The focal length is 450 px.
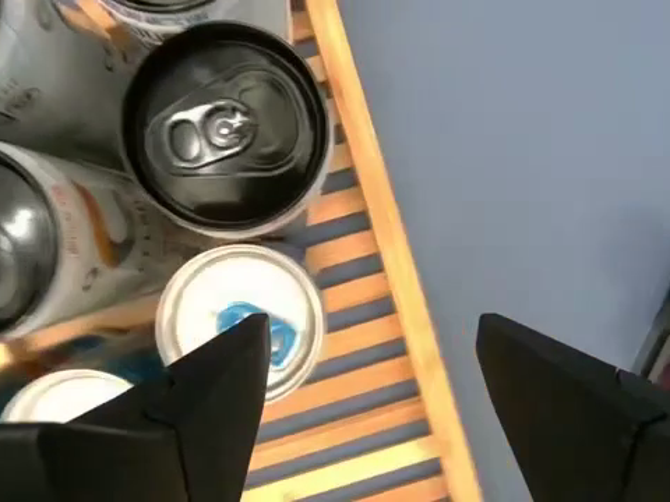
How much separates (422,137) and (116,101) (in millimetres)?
168

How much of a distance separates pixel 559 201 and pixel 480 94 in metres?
0.08

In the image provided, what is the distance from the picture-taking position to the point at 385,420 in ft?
0.85

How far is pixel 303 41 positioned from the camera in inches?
10.02

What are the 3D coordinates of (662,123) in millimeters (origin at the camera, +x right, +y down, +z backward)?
(204, -80, -281)

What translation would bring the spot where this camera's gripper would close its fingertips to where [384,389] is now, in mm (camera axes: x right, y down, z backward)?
(20, 61, -154)

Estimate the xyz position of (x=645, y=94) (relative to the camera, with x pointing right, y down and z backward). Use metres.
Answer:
(0.193, -0.098, -0.280)

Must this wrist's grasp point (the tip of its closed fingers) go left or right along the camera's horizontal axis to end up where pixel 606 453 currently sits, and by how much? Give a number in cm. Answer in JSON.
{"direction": "right", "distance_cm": 2.9}

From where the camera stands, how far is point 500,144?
0.897ft

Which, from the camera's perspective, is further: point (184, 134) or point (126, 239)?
point (126, 239)

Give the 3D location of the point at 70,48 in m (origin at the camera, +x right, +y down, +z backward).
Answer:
(-0.080, -0.061, -0.135)

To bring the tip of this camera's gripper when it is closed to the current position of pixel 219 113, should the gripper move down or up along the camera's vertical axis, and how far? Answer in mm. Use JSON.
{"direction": "up", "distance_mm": 56}

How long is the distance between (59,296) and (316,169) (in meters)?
0.07

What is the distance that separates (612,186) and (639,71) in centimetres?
7.3

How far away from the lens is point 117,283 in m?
0.15

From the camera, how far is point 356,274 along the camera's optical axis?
0.864ft

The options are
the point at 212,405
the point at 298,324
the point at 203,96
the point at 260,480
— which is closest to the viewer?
the point at 212,405

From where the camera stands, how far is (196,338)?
0.470 feet

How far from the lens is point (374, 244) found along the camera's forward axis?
0.855 ft

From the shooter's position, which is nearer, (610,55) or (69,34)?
(69,34)

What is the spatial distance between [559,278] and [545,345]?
0.21 metres

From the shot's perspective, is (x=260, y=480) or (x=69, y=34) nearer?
(x=69, y=34)

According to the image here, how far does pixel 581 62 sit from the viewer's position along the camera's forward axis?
0.908 feet

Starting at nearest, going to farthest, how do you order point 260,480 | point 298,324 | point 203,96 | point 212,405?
1. point 212,405
2. point 203,96
3. point 298,324
4. point 260,480

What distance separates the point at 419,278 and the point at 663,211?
0.16 meters

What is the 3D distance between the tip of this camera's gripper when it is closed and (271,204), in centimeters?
4.4

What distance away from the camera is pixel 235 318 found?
14.3 cm
